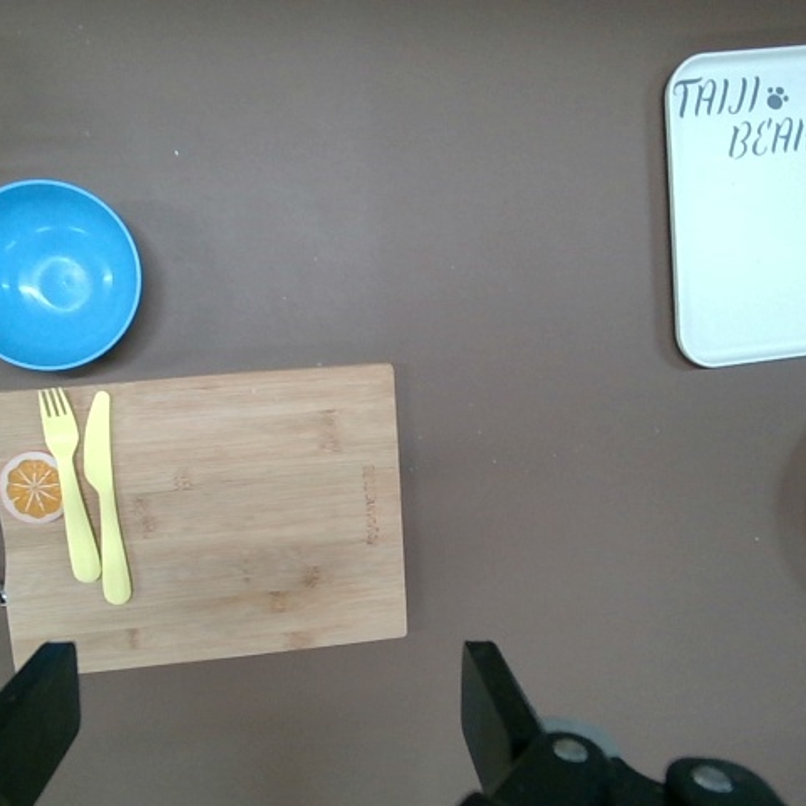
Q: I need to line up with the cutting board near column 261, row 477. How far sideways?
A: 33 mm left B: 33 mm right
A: A
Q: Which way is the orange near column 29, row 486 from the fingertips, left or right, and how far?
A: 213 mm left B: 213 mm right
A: A
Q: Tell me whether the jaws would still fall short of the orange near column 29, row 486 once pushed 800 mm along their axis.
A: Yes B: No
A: B
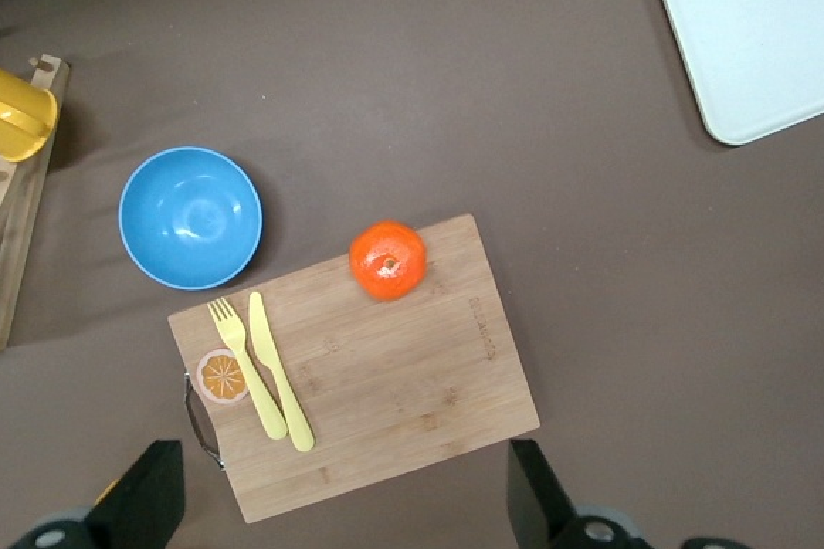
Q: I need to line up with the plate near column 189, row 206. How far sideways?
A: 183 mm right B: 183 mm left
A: B
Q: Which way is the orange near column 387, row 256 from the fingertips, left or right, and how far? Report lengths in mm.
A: 15 mm right
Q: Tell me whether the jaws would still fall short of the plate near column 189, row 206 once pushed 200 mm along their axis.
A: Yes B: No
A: A
